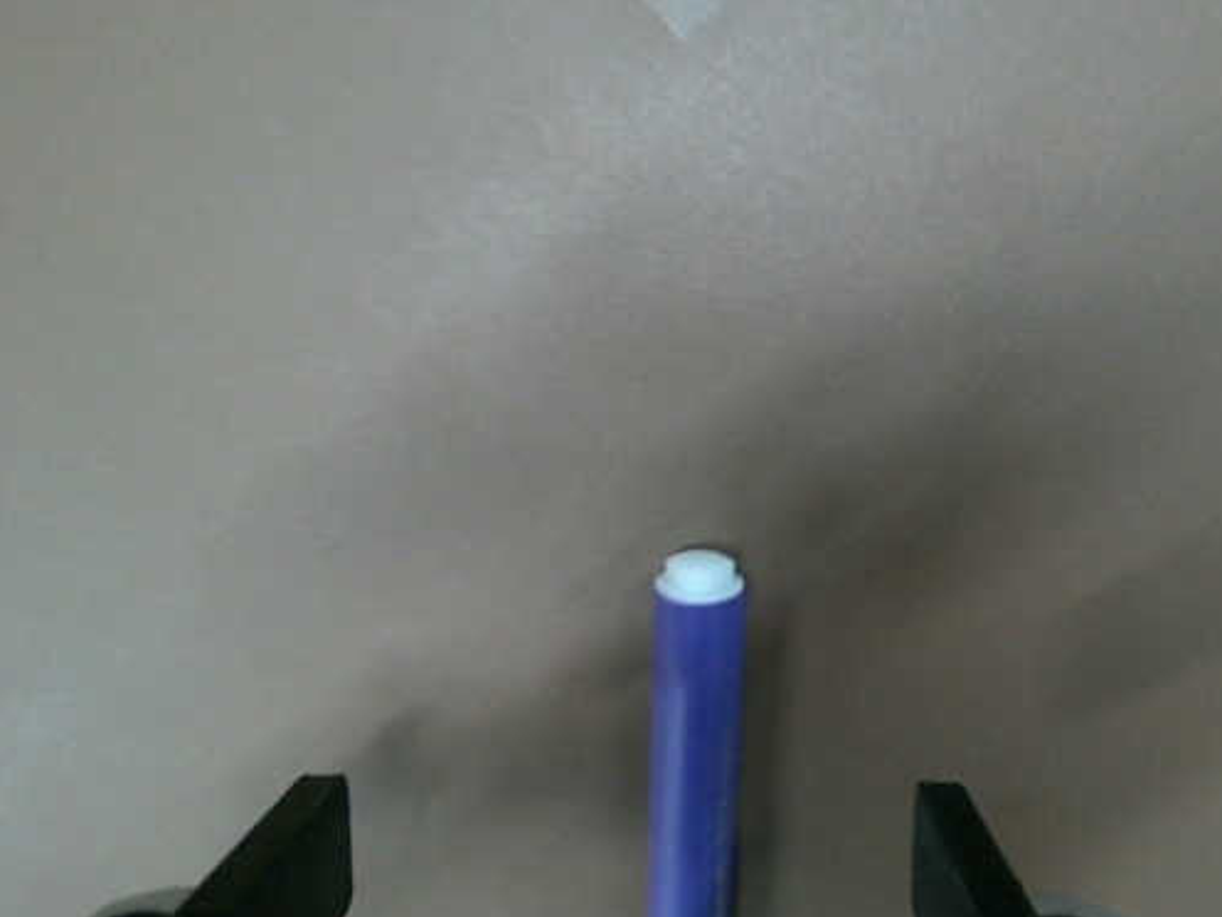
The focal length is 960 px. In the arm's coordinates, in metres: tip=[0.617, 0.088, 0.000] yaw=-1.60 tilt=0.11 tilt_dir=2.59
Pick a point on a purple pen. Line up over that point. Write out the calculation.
Purple pen: pixel (693, 804)
Going straight down, the gripper lands at: (638, 787)
Error right in the image ~ 0.011 m
Error up in the image ~ -0.001 m
Image right, in the arm's axes = (cos(yaw), sin(yaw)) = (cos(-1.60), sin(-1.60)) = (-0.029, -1.000)
Image up, in the arm's axes = (-sin(yaw), cos(yaw)) = (1.000, -0.029)
Move = error right * image right + error up * image up = 0.011 * (-0.029, -1.000) + (-0.001) * (1.000, -0.029) = (-0.001, -0.011) m
Target = tip + move = (0.617, 0.088) + (-0.001, -0.011) = (0.616, 0.077) m
Length of the move = sqrt((-0.001)**2 + (-0.011)**2) = 0.011 m
Already lined up (within 0.02 m)? 0.011 < 0.02, so yes
